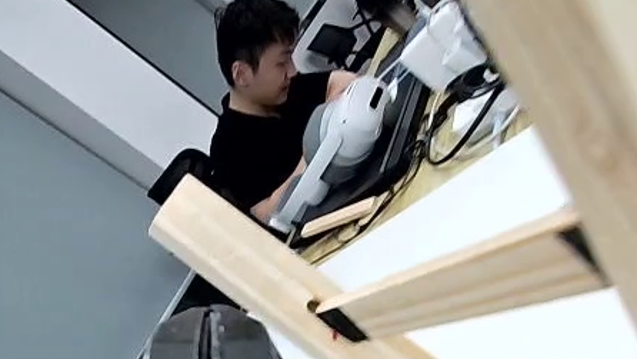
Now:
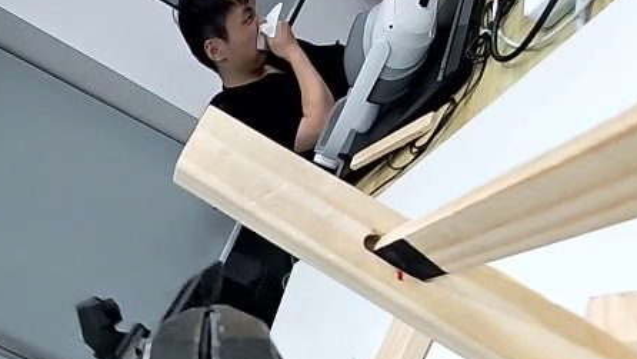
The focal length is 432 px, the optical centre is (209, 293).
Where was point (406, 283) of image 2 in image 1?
[338, 343]
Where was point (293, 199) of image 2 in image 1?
[252, 262]
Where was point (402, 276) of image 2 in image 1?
[335, 336]
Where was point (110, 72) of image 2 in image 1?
[85, 115]
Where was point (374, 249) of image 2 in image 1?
[315, 312]
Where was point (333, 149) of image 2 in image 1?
[287, 216]
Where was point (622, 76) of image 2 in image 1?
[523, 192]
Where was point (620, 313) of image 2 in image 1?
out of view
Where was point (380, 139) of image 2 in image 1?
[329, 213]
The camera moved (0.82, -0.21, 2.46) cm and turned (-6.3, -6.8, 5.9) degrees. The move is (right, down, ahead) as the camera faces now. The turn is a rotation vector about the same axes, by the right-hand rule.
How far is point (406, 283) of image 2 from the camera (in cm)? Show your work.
Same point in image 1: (338, 343)
Lens distortion: small
Corrected for the turn = (338, 343) rotated by (6.3, 6.8, -5.9) degrees = (398, 280)
Shift in x = 398 - 406 = -8 px, too small to triangulate
Estimated depth ≈ 18.5 cm
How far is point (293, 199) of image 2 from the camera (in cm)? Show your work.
Same point in image 1: (252, 262)
Lens distortion: small
Corrected for the turn = (252, 262) rotated by (6.3, 6.8, -5.9) degrees = (300, 206)
Shift in x = 300 - 293 = 7 px, too small to triangulate
Estimated depth ≈ 19.3 cm
